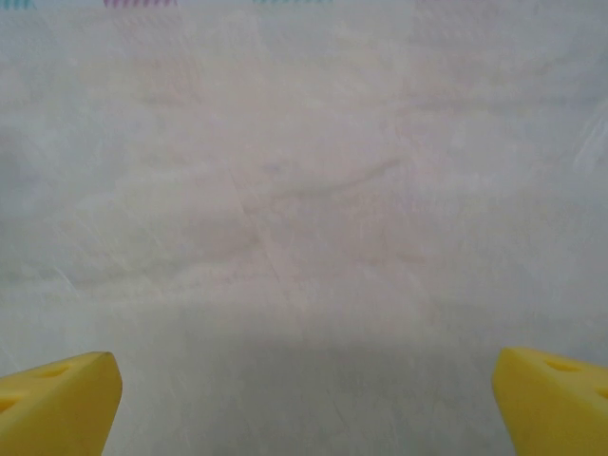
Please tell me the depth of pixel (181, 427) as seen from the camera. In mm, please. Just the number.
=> 136
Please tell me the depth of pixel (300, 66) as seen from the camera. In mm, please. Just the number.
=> 294
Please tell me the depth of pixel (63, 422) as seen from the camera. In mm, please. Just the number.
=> 74
